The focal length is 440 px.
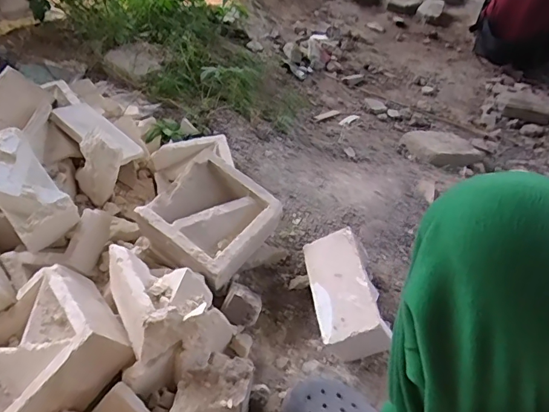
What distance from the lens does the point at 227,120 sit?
1193 mm

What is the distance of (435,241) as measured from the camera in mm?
312

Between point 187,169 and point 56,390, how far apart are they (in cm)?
42.1

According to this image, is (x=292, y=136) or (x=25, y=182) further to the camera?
(x=292, y=136)

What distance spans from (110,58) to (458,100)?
4.452ft

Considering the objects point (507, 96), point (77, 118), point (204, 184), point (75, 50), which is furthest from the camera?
point (507, 96)

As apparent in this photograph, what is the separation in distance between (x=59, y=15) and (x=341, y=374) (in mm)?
1605

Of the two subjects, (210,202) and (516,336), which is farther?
(210,202)

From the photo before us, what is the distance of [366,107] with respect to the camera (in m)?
1.691

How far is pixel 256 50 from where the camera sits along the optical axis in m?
1.819

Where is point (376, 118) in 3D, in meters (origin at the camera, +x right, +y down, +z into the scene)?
(0.391, -0.334, 1.641)

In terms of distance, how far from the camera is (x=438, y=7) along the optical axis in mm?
2321

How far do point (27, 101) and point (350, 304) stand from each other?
786 millimetres

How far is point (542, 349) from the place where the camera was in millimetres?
291

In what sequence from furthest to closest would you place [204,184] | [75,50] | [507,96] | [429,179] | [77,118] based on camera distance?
[507,96] → [75,50] → [429,179] → [77,118] → [204,184]

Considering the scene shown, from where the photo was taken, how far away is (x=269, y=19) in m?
2.020

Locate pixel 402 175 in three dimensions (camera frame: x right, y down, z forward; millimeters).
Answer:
(337, -80, 1134)

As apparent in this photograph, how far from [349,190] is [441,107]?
93.9 centimetres

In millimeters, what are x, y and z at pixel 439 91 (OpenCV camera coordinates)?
(702, -489, 1824)

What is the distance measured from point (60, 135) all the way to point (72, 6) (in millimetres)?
726

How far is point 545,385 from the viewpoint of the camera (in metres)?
0.294

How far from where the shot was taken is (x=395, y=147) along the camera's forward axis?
147.4 cm

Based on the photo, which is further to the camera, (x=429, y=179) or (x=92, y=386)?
(x=429, y=179)
